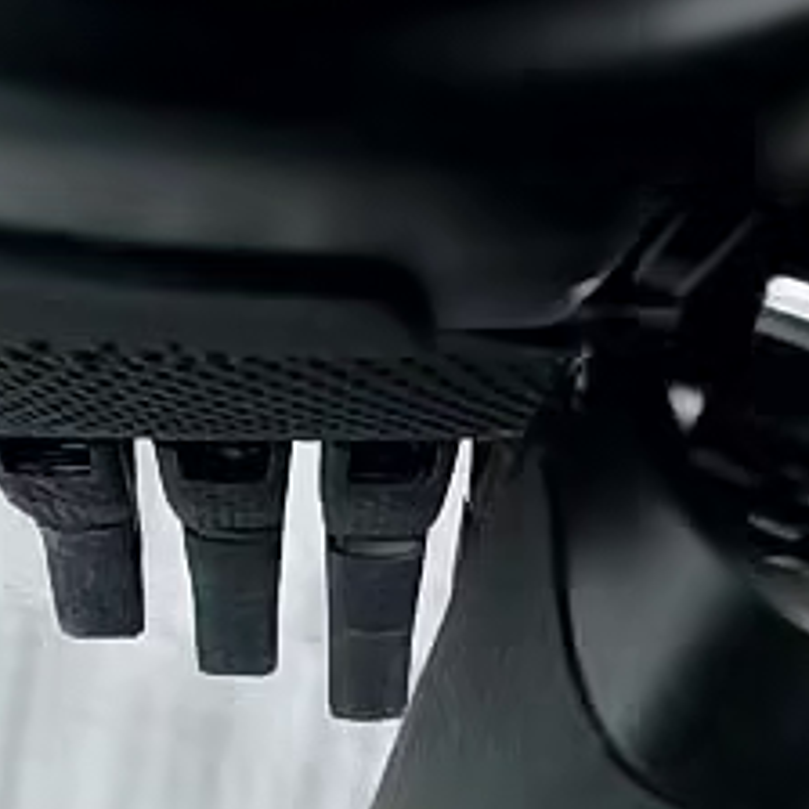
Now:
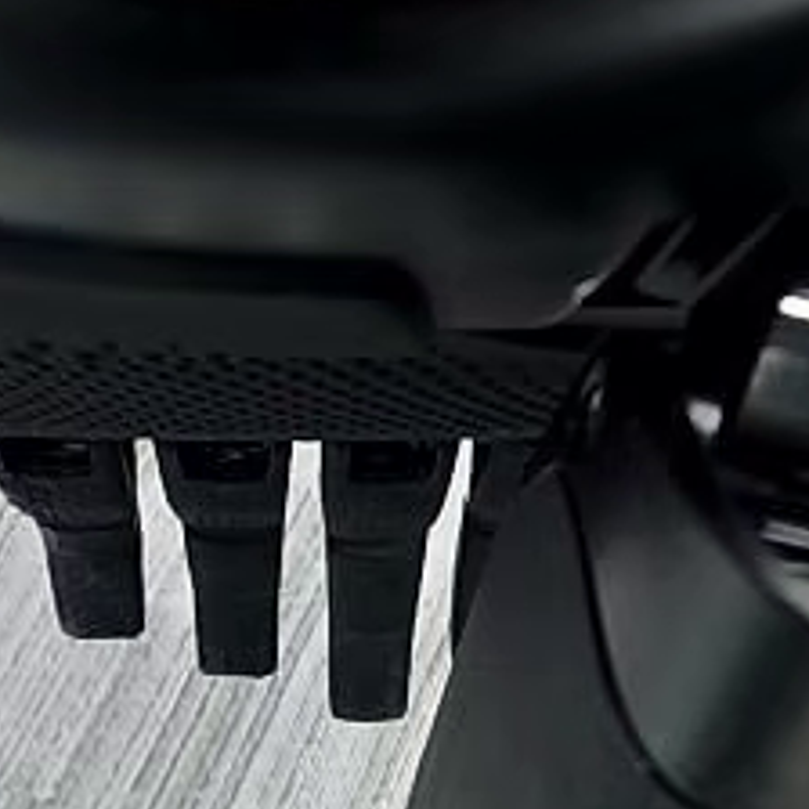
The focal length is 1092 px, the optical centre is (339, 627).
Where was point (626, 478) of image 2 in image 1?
on the gripper
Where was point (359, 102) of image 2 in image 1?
on the gripper
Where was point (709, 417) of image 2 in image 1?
on the gripper
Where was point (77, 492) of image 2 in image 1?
on the gripper
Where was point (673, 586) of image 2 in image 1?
on the gripper
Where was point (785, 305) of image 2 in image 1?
on the gripper
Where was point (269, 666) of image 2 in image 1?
on the gripper
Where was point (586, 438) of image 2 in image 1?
on the gripper
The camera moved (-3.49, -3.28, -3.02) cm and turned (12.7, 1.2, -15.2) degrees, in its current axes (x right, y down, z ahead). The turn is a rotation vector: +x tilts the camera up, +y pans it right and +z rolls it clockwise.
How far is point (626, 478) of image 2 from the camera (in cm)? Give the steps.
Same point in image 1: it moves with the camera, so can't triangulate
Estimated depth: about 6.2 cm
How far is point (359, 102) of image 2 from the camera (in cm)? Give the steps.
Same point in image 1: it moves with the camera, so can't triangulate
Estimated depth: about 5.0 cm
